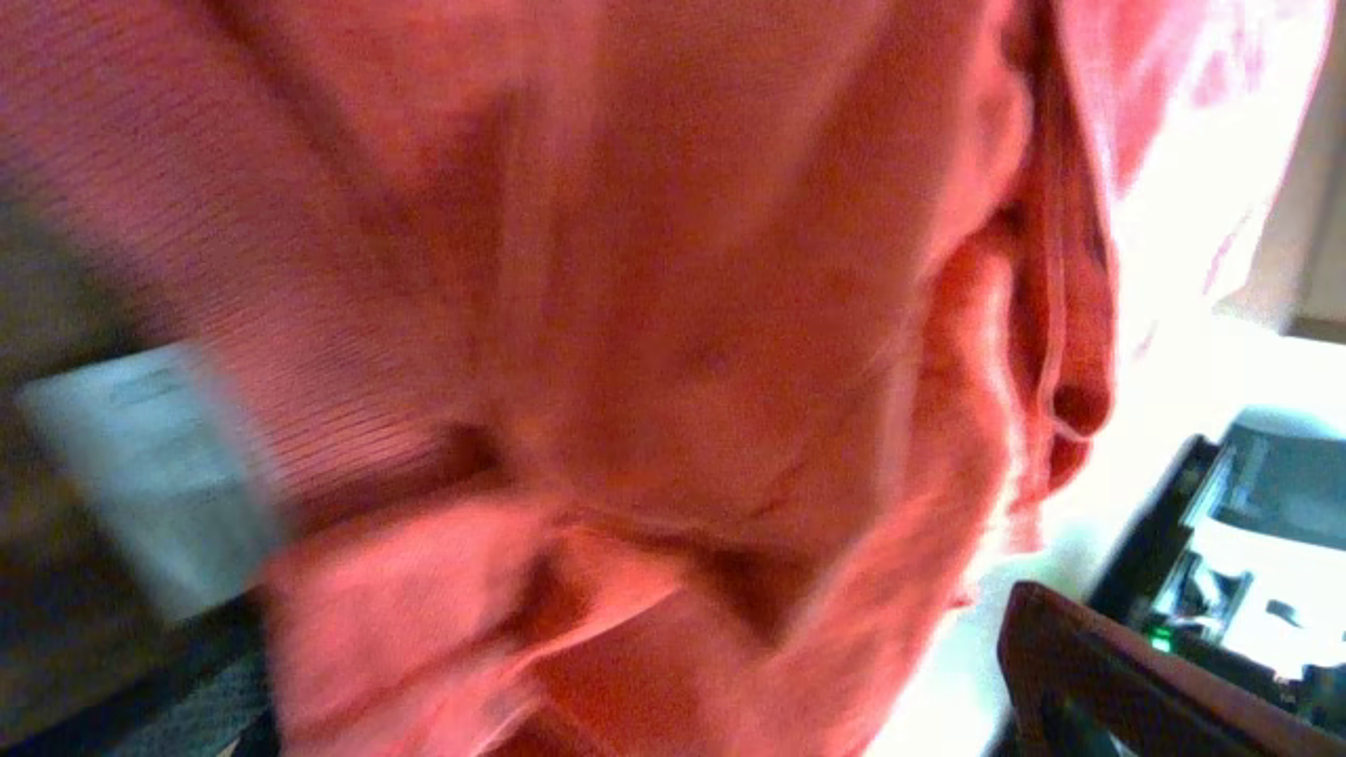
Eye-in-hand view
At its longest, the small white tag measures roughly 3.3 centimetres.
The depth of the small white tag is 7.5 centimetres.
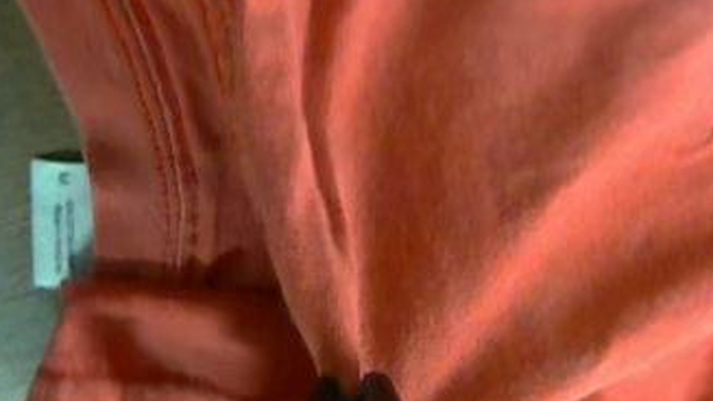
The depth of the small white tag is 15.9 centimetres.
